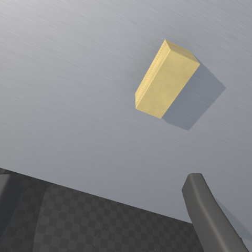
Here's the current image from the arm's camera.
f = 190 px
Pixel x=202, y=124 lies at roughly 10.9 inches from the camera.
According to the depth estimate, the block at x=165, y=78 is 7.7 inches from the camera.
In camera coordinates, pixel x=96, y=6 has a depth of 7.3 inches.
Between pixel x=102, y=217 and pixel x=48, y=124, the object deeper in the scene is pixel x=102, y=217.
